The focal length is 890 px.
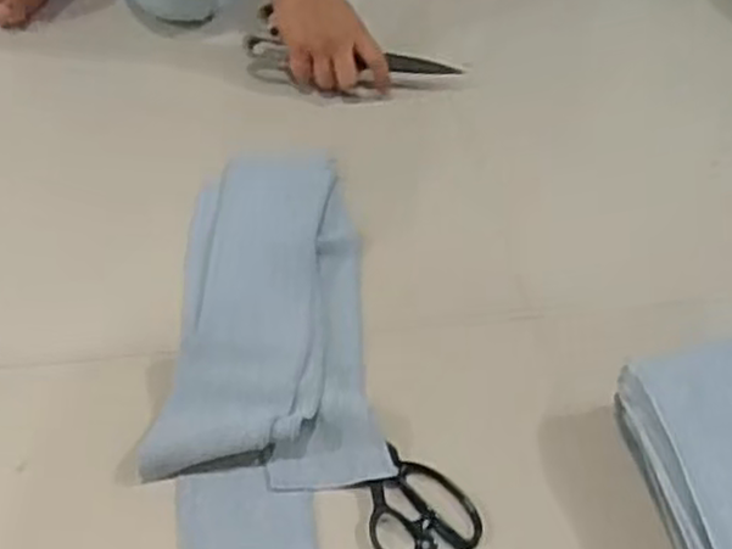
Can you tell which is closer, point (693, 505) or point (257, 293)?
point (693, 505)

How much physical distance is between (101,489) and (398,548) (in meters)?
0.227

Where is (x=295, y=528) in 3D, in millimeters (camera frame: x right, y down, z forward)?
(-53, 190, 659)

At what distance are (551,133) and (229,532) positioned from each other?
0.695 metres

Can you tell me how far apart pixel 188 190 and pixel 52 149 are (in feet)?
0.520

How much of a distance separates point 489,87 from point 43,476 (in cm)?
77.0

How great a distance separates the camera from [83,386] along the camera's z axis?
2.390 feet

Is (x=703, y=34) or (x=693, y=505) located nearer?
(x=693, y=505)

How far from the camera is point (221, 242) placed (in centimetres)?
84.0

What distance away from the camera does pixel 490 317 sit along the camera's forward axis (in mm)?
821

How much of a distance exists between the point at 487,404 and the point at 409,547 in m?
0.149

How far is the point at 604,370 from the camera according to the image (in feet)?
2.508

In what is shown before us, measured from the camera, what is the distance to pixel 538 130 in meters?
1.138

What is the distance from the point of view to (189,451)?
0.669 metres

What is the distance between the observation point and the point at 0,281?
0.901 meters

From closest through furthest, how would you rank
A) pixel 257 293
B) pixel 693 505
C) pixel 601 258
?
pixel 693 505
pixel 257 293
pixel 601 258

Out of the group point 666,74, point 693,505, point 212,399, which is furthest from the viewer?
point 666,74

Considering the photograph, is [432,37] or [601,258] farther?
[432,37]

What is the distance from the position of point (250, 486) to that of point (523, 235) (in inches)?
15.62

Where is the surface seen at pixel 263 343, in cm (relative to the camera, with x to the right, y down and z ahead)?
(-8.7, 5.9, 75.8)

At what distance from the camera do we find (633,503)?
0.695 meters

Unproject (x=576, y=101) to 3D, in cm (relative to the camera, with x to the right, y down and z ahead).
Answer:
(27.4, -22.5, 116.4)

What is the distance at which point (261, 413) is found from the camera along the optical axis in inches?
27.63
